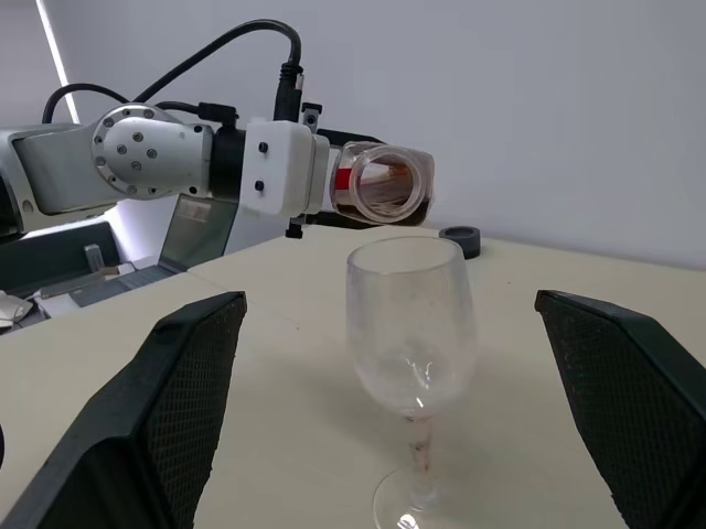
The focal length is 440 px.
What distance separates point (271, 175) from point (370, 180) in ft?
0.184

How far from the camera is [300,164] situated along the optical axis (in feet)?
0.788

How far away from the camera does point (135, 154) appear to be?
264 mm

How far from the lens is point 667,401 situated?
62 mm

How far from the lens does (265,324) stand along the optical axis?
545 millimetres

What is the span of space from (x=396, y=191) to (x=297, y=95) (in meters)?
0.080

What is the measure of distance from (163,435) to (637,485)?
0.073 metres

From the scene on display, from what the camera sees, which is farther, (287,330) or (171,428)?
(287,330)

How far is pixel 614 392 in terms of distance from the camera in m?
0.073

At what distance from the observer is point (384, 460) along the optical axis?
321mm

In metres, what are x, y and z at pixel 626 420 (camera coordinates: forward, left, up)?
(0.070, -0.046, -0.025)

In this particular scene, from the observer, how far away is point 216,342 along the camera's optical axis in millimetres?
83

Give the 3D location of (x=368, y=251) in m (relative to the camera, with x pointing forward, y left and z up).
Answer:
(0.245, -0.012, 0.008)

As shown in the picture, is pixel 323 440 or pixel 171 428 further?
pixel 323 440

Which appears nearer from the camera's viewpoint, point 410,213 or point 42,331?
point 410,213

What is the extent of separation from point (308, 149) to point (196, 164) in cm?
7.8

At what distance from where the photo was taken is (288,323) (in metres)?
0.539

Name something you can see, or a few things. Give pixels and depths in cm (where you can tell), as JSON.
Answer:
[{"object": "stem", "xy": [421, 438]}, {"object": "small black lid", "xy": [461, 239]}, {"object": "little dark amber drink", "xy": [355, 208], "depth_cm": 25.8}]
